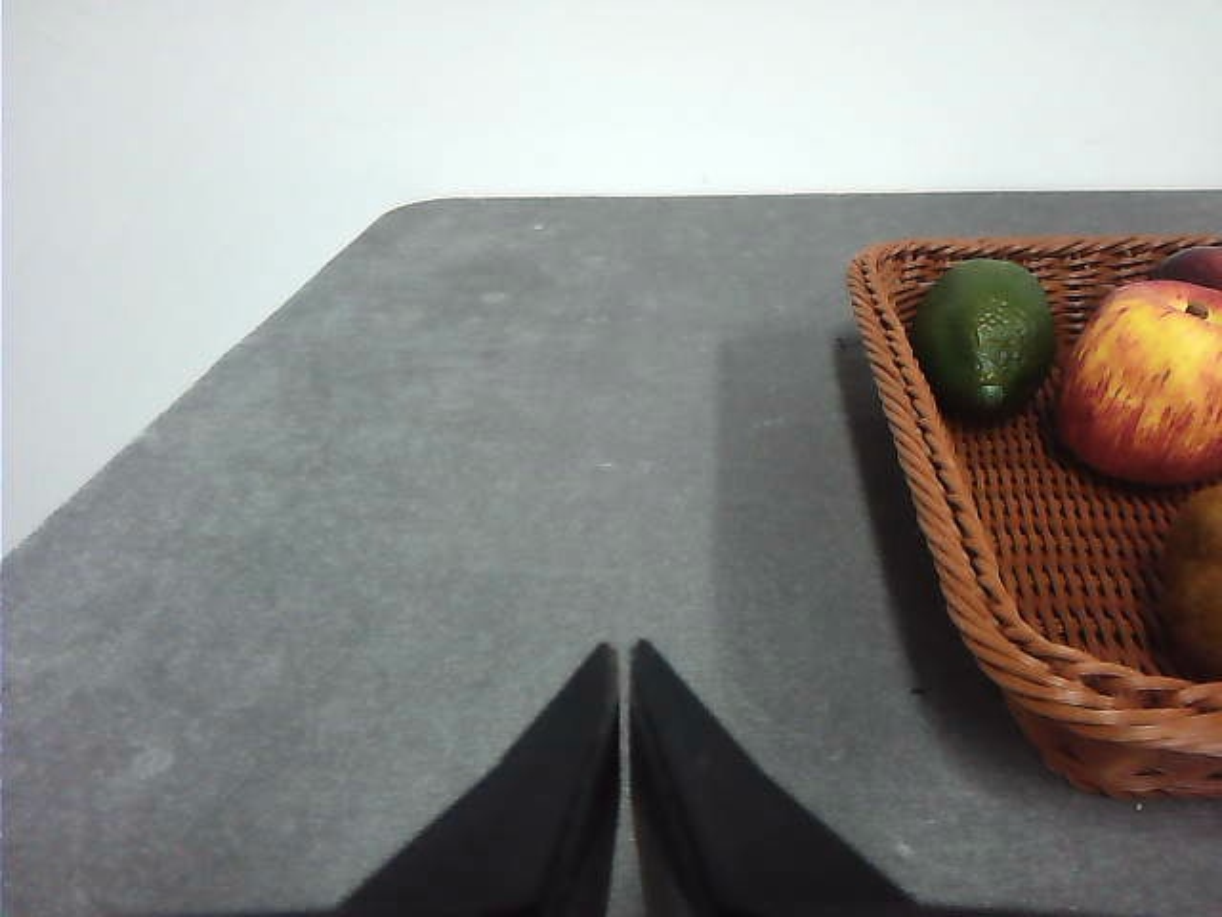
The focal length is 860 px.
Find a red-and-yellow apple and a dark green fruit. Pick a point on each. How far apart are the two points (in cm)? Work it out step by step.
Red-and-yellow apple: pixel (1144, 377), depth ≈ 29.7 cm
Dark green fruit: pixel (982, 333), depth ≈ 34.8 cm
Difference across the image ≈ 4.1 cm
Depth difference = 34.8 - 29.7 = 5.1 cm
Total distance = √(difference across the image² + depth difference²) = √(4.1² + 5.1²) = 6.5 cm
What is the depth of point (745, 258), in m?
0.585
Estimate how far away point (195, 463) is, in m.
0.390
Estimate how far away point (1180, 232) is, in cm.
59.2
